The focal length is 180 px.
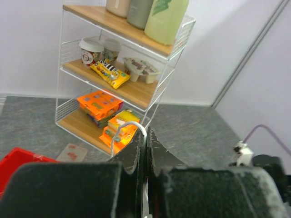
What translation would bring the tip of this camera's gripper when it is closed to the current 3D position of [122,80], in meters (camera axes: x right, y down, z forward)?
(-0.075, -0.104, 0.376)

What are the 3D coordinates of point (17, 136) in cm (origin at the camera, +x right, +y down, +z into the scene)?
(-43.1, 8.8, 58.1)

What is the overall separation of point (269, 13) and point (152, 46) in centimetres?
84.1

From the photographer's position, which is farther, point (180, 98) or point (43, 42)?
point (180, 98)

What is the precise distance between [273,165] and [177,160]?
1.659 feet

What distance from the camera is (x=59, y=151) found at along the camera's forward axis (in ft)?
1.926

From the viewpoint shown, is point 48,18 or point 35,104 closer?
point 48,18

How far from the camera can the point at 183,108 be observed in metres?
1.046

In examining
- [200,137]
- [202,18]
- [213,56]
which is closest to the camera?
[202,18]

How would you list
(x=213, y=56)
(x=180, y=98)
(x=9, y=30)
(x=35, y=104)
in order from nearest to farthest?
(x=9, y=30) → (x=35, y=104) → (x=213, y=56) → (x=180, y=98)

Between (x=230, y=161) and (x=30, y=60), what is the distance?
941mm

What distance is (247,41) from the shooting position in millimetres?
955

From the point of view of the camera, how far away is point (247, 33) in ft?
3.028

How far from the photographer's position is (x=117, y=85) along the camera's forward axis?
51.3cm

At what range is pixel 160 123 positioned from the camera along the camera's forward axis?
2.858 feet

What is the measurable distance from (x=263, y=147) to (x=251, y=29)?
0.613m

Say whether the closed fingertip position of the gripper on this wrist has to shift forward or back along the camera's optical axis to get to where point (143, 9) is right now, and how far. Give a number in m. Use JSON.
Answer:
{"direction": "forward", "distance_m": 0.310}

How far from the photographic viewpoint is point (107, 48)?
0.574m

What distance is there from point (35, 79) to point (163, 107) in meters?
0.612

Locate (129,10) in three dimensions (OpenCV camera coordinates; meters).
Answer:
(-0.053, -0.274, 0.491)

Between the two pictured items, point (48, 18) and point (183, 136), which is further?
point (183, 136)

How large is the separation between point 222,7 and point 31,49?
804 mm

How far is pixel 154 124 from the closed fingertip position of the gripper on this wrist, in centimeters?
70.4

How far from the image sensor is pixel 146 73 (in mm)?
563

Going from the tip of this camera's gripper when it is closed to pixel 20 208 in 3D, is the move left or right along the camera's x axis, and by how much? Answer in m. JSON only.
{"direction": "left", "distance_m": 0.019}

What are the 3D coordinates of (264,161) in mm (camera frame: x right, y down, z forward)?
(315, 140, 479)

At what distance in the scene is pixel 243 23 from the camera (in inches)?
34.34
